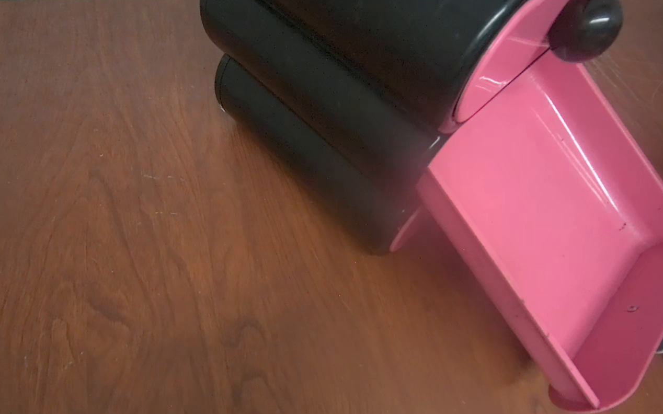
Looking at the point at (x=627, y=322) and the point at (x=180, y=186), the camera sits closer to the point at (x=627, y=322).
The photo places the point at (x=636, y=218) at a depth of 275 mm.
Checking the point at (x=652, y=60) against the point at (x=278, y=66), the farther from the camera turns out to be the point at (x=652, y=60).
The estimated depth of the point at (x=381, y=280) from the camera is 270 mm.
The z-distance from the camera to the point at (x=243, y=410) is 211 mm.
The Euclidean distance from the point at (x=381, y=280) to the point at (x=278, y=66) measures 158 mm.
